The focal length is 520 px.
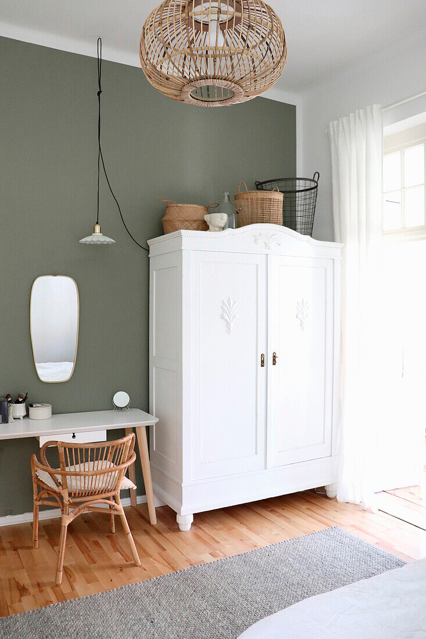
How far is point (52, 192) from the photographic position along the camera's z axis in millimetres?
3359

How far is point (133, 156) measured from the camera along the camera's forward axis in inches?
142

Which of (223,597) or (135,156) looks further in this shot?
(135,156)

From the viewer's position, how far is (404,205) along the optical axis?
3.57 meters

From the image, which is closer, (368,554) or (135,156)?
(368,554)

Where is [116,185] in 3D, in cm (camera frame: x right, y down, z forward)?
(-66, -92, 356)

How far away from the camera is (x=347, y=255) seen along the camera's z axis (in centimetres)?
367

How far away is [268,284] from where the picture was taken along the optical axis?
341 centimetres

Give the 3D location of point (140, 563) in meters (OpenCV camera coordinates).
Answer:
(-0.38, 1.28, 2.73)

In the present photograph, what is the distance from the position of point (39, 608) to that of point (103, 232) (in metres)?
2.24

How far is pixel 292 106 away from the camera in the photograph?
13.9ft

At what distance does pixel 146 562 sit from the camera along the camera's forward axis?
108 inches

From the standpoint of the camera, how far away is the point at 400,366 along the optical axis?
3.87m

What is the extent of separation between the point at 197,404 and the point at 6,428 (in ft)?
3.66

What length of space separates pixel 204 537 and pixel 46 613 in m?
1.06

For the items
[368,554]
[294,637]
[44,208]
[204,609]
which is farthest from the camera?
[44,208]

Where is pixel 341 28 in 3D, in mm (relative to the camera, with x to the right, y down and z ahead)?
(808, -1830, 3273)

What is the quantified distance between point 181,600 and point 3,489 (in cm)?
145

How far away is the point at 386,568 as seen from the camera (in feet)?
8.72

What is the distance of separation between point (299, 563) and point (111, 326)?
1.87 meters

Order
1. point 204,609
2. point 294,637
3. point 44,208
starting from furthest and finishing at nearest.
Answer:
point 44,208 → point 204,609 → point 294,637

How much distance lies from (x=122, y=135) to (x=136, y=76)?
1.40 ft
